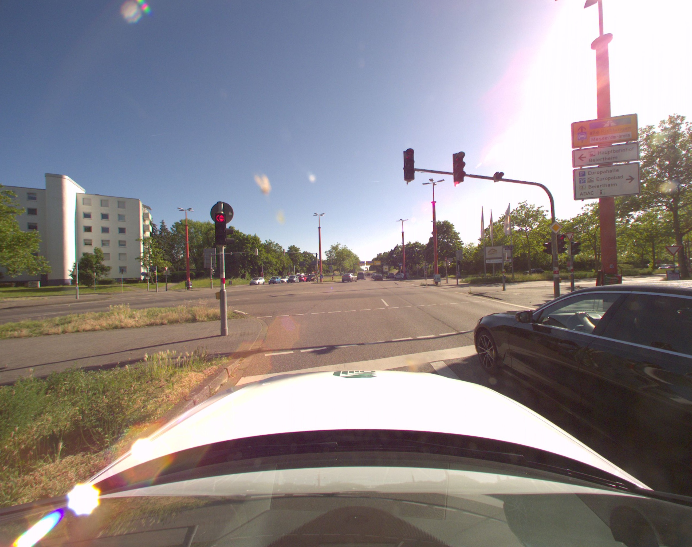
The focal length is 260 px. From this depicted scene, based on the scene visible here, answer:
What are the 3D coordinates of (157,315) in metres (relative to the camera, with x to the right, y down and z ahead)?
(-7.24, 1.59, 9.71)

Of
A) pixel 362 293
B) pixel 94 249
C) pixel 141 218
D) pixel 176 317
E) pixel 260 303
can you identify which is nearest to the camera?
pixel 176 317

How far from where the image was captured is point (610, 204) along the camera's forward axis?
2694 centimetres

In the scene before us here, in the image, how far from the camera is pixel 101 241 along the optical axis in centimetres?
5384

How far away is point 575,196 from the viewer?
31.9 feet

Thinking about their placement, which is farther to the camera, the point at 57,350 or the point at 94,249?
the point at 94,249

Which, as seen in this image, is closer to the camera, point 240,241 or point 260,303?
point 260,303

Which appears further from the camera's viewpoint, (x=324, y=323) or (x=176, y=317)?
(x=176, y=317)

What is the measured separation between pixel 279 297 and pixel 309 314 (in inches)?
349

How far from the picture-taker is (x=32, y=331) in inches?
309

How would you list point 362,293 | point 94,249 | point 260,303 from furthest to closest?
point 94,249, point 362,293, point 260,303

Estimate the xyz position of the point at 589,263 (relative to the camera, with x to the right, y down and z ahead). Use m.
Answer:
(69.40, -2.39, 75.34)

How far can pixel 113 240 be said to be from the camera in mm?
54758

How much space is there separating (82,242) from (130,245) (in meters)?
7.50

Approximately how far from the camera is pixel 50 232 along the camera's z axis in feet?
155

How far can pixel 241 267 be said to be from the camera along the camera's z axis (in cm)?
6786

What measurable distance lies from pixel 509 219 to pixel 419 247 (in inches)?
1519

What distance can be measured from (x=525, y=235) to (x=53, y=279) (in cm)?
8041

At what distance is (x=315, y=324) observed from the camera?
823 centimetres

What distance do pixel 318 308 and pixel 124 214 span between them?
2594 inches

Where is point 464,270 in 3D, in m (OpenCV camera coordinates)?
(28.82, -0.41, 65.46)

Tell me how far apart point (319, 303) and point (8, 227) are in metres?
50.5

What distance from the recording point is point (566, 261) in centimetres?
7482
